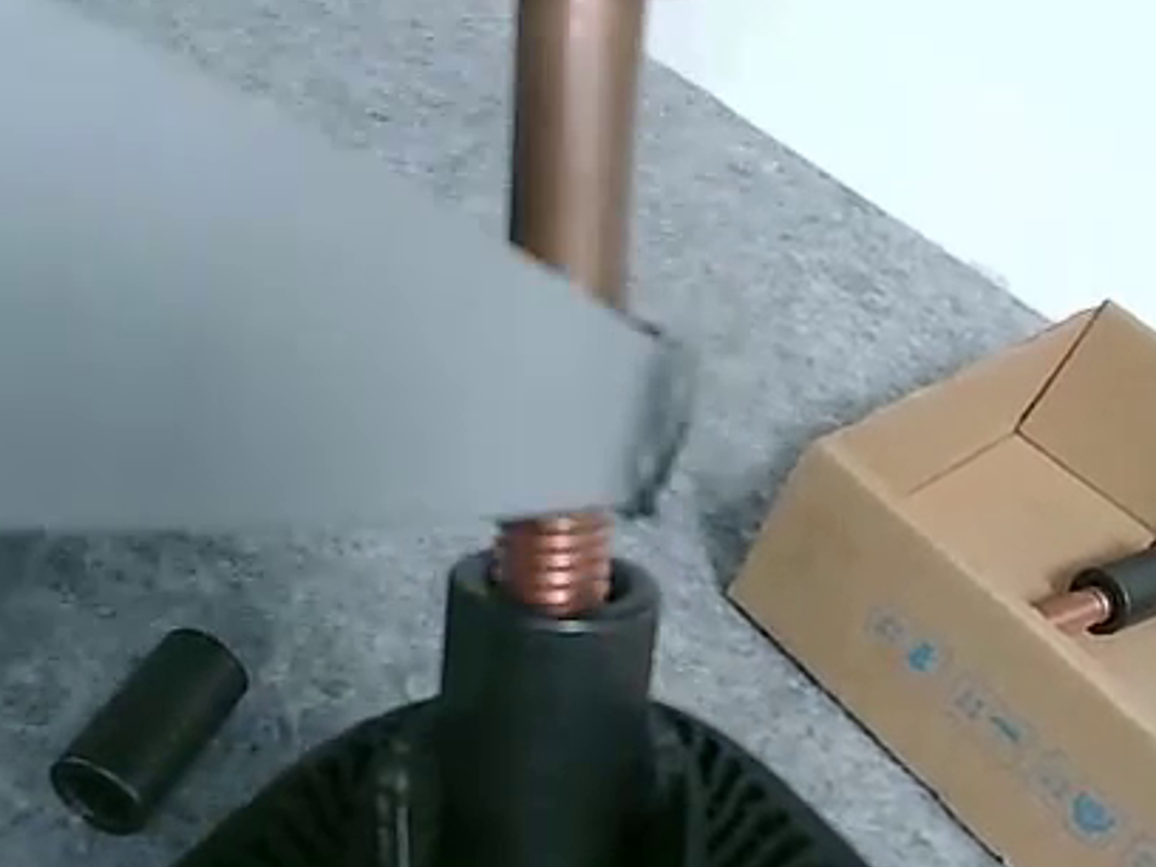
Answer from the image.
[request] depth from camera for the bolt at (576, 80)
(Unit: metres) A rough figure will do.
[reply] Approx. 0.09 m.
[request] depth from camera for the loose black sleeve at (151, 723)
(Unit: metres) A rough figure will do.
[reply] Approx. 0.22 m.
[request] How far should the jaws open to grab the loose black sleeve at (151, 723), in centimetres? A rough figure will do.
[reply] Approx. 2 cm.
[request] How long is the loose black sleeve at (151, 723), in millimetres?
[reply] Approx. 37 mm.
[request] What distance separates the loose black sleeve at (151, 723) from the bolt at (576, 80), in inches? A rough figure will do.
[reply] Approx. 6 in.
